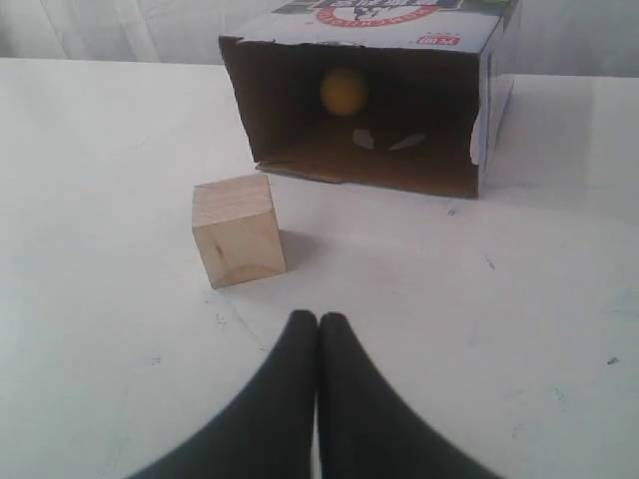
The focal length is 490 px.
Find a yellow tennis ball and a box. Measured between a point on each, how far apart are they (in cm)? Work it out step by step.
Yellow tennis ball: at (344, 89), depth: about 58.2 cm
Box: at (433, 59), depth: about 38.4 cm
Difference across the image: about 6.5 cm
Depth difference = 58.2 - 38.4 = 19.8 cm
Total distance = sqrt(difference across the image^2 + depth difference^2) = sqrt(6.5^2 + 19.8^2) = 20.8 cm
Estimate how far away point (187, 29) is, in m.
0.921
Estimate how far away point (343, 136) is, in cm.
55.6
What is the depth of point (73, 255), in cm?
45.3
